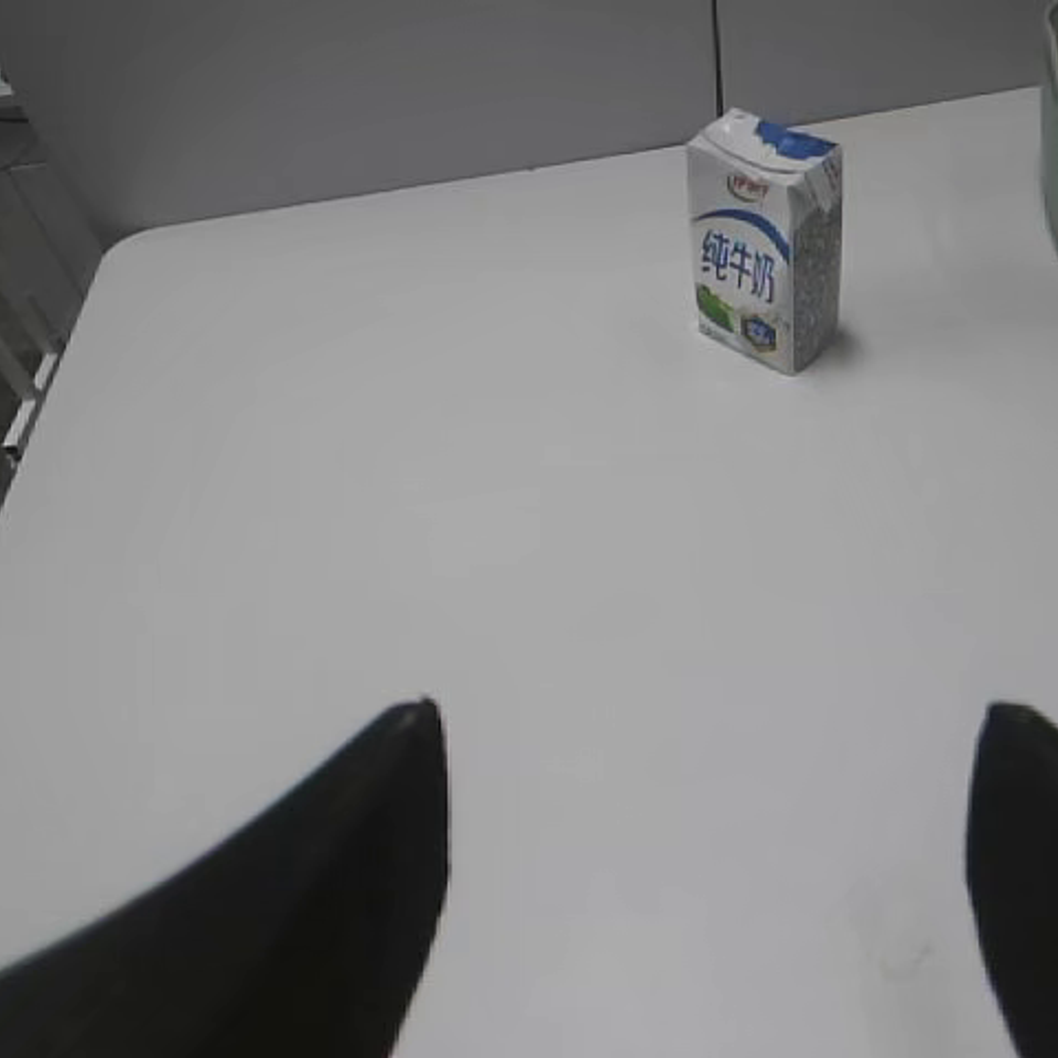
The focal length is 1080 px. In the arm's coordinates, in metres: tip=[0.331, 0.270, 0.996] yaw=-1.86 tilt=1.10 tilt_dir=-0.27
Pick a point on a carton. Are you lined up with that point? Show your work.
Carton: pixel (763, 241)
Where the gripper would land, going straight down: below the image
Offset right in the image ~ 0.022 m
Offset up in the image ~ 0.336 m
Image right, in the arm's axes = (cos(yaw), sin(yaw)) = (cos(-1.86), sin(-1.86)) = (-0.285, -0.958)
Image up, in the arm's axes = (-sin(yaw), cos(yaw)) = (0.958, -0.285)
Move = offset right * image right + offset up * image up = 0.022 * (-0.285, -0.958) + 0.336 * (0.958, -0.285) = (0.316, -0.117) m
Goal = tip + move = (0.331, 0.270) + (0.316, -0.117) = (0.647, 0.153) m
Distance to move = sqrt(0.316**2 + (-0.117)**2) = 0.337 m
Lined up (within 0.02 m)? 0.337 >= 0.02, so no
